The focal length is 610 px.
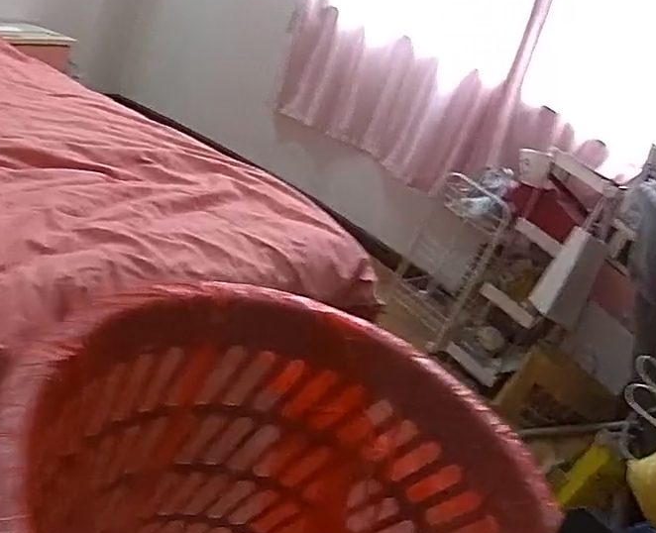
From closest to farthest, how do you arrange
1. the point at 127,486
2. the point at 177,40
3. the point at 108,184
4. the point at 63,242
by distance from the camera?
the point at 127,486
the point at 63,242
the point at 108,184
the point at 177,40

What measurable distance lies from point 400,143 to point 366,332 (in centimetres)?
215.0

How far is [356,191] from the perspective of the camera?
262.0cm

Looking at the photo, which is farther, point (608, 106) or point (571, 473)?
point (608, 106)

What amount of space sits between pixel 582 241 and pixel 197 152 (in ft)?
3.56

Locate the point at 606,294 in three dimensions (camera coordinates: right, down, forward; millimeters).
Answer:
(850, 34, 1715)

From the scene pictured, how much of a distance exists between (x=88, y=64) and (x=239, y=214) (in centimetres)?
230.6

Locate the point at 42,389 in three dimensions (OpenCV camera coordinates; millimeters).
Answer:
(-106, 45, 207)

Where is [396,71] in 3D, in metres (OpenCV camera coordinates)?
(0.311, -0.781, 2.379)

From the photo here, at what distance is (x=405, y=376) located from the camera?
13.76 inches

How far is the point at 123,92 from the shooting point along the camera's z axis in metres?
3.12

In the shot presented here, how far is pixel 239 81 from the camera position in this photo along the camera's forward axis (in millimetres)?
2796

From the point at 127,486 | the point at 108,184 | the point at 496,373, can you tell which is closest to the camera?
the point at 127,486

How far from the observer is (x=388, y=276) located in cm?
247.4

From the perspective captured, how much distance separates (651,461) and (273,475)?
0.79 meters

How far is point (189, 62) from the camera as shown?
9.534ft

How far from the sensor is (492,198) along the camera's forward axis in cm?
193.7

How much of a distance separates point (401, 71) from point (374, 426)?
7.259 feet

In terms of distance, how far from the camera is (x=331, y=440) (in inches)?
14.45

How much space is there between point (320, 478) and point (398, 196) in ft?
7.26

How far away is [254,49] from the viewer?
8.947 feet

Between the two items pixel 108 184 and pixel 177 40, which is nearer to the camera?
pixel 108 184

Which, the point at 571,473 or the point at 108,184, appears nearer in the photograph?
the point at 108,184
